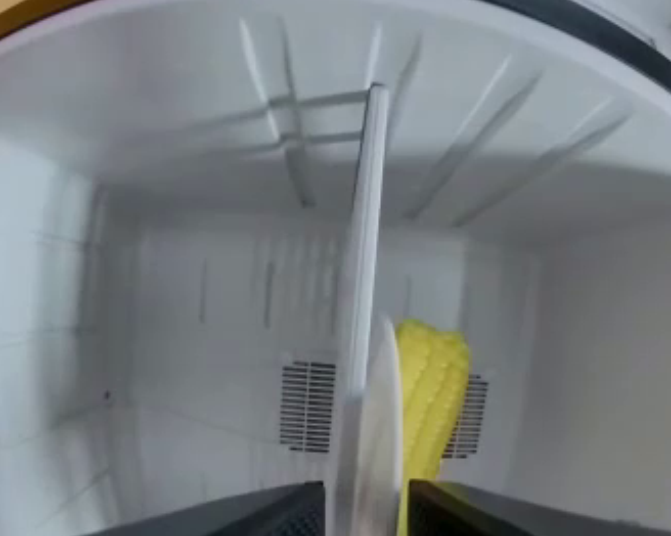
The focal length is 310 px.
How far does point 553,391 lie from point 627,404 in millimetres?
77

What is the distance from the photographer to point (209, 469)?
0.783ft

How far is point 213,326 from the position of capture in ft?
0.84

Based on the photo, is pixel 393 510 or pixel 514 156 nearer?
pixel 393 510

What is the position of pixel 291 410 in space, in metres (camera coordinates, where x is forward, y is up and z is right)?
(0.246, -0.121, -0.040)

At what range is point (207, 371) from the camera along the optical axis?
252 mm

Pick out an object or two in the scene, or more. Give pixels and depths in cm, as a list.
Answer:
- corn [430,402]: 10.9 cm

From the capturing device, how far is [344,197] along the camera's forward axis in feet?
0.70

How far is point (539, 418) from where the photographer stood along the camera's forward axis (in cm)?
21.2

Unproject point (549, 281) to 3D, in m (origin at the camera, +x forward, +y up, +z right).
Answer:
(0.232, -0.005, 0.184)

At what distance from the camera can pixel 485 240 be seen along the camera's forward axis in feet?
0.85

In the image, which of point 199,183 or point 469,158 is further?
point 199,183

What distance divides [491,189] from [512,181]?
0.053 feet

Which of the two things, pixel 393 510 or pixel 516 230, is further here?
pixel 516 230

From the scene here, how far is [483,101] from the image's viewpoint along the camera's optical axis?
9.8cm

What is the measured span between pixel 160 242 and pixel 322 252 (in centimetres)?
14.6

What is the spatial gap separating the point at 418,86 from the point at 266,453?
281 mm

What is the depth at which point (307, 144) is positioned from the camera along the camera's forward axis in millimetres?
147
